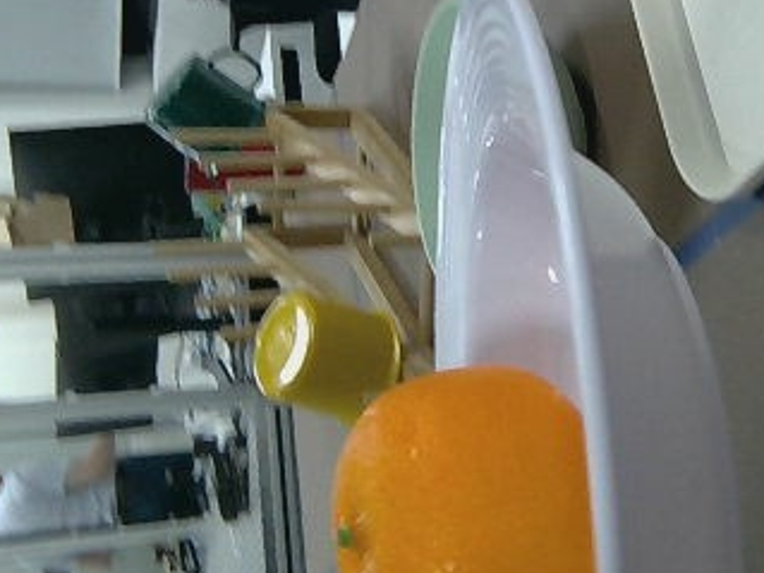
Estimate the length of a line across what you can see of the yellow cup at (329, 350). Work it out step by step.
Real size ≈ 6.8 cm
Endpoints: (311, 409), (344, 303)
Apparent size = √((344 − 311)² + (409 − 303)²) = 111 px
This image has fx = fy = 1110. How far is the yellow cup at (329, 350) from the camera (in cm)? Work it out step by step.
Distance from the camera = focal length × real size ÷ apparent size = 1110 × 6.8 ÷ 111 = 68.0 cm
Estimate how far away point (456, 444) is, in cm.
19.7
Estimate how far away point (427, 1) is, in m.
0.761
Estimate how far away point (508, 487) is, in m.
0.191
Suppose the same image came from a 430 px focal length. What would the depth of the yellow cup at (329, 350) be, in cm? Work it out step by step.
Distance from the camera = focal length × real size ÷ apparent size = 430 × 6.8 ÷ 111 = 26.3 cm
